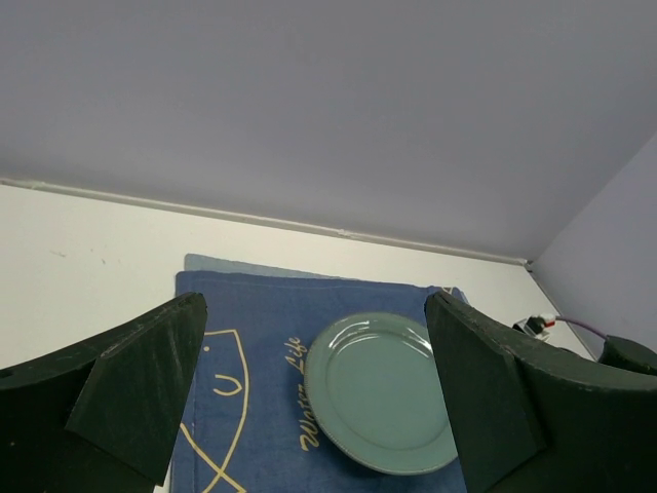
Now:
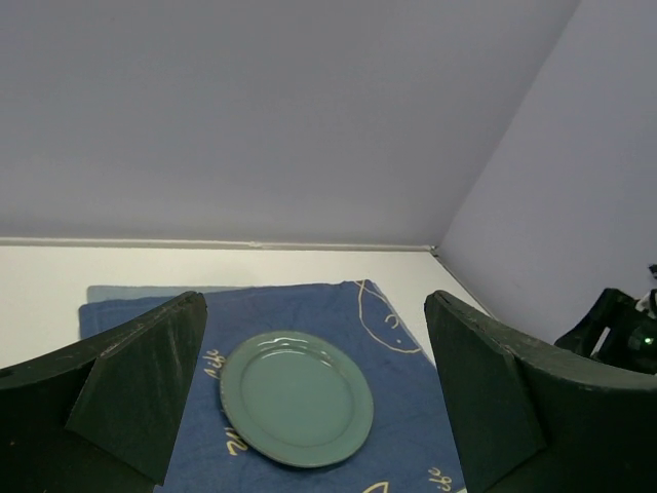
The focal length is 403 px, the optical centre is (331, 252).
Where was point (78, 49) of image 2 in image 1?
[209, 21]
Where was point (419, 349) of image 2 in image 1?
hidden
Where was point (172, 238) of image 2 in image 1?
[266, 216]
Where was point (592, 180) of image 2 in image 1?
out of view
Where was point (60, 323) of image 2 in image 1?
[158, 286]
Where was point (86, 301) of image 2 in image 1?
[183, 268]
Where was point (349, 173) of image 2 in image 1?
[454, 171]
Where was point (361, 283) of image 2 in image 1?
[449, 291]
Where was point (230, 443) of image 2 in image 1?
[303, 436]
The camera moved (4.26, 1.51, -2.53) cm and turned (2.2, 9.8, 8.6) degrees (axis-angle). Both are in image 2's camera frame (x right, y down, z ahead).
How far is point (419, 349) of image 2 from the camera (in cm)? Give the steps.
In image 1: hidden, so can't triangulate
Depth ≈ 73.8 cm
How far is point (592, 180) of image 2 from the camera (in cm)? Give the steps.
In image 1: out of view, so can't triangulate
Depth ≈ 80.1 cm
